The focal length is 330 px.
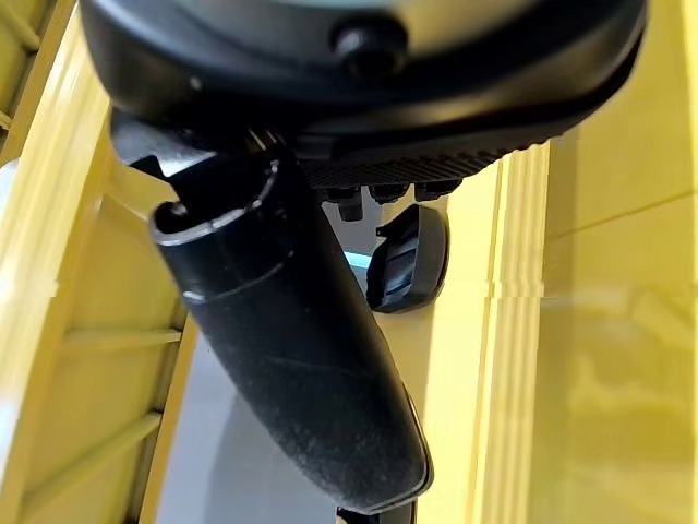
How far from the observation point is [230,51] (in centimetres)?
4.4

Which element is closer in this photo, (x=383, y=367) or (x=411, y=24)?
(x=411, y=24)

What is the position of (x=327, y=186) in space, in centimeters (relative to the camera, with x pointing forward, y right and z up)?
(8.1, -0.5, 2.1)

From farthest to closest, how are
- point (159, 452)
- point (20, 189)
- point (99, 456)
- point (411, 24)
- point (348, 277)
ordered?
point (159, 452), point (99, 456), point (20, 189), point (348, 277), point (411, 24)

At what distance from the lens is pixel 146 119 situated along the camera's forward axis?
0.179 feet

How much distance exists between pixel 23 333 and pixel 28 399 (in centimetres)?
4.6

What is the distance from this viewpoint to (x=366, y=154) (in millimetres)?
62

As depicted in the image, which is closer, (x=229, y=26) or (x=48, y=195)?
(x=229, y=26)

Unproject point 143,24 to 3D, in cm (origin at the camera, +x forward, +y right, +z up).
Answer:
(4.3, -2.8, 3.3)

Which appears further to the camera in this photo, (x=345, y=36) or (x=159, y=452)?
(x=159, y=452)

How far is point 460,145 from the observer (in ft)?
0.20

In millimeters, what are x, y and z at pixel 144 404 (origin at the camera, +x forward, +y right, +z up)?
(495, -313, -204)

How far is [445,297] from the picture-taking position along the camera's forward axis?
0.40 m

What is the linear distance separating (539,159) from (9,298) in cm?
45.9

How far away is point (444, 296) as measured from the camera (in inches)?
15.84

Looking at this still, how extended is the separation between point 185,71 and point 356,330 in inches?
2.10

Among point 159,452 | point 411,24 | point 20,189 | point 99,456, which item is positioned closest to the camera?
point 411,24

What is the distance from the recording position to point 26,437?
22.4cm

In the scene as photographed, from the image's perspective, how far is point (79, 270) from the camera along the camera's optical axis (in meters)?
0.25

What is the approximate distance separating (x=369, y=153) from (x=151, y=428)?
23.44 inches

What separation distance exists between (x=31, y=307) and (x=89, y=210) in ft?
0.27

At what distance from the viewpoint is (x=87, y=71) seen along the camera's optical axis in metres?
0.25

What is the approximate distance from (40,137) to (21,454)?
9.05 inches
